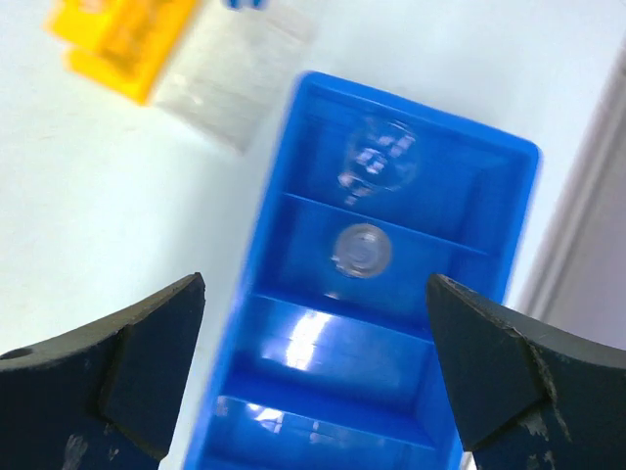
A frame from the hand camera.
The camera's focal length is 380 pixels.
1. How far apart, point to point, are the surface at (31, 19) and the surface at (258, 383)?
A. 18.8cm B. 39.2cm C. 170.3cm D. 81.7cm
B
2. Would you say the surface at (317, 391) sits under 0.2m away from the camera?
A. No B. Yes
A
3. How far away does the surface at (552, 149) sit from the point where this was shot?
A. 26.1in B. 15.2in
B
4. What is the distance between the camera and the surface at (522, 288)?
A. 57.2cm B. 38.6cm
B
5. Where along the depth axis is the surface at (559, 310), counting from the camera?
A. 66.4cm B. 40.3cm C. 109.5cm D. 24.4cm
B
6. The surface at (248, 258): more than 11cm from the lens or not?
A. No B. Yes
B
